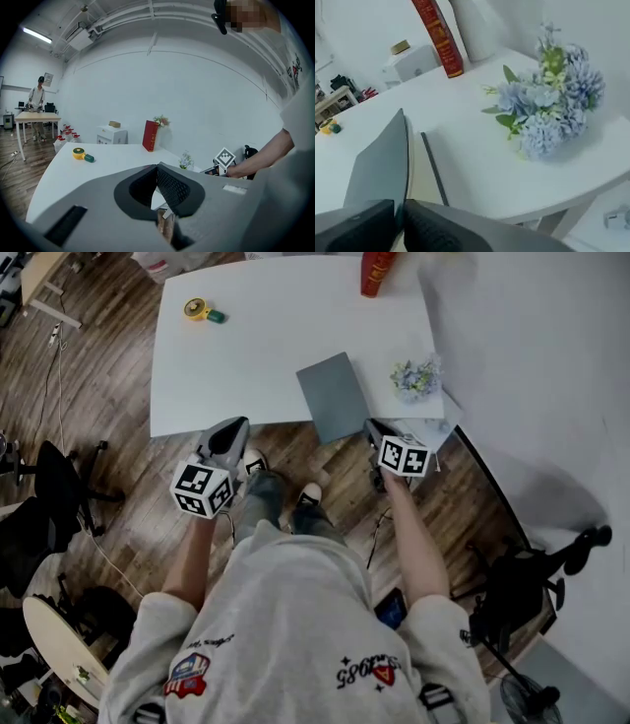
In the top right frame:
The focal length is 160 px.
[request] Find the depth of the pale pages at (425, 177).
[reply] It's about 20.2 cm away.
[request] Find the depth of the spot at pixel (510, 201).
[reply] It's about 16.6 cm away.
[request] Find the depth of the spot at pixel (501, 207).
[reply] It's about 16.2 cm away.
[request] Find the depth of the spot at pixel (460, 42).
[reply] It's about 75.4 cm away.
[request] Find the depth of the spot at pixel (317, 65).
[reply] It's about 278.2 cm away.
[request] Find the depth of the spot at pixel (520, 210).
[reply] It's about 15.7 cm away.
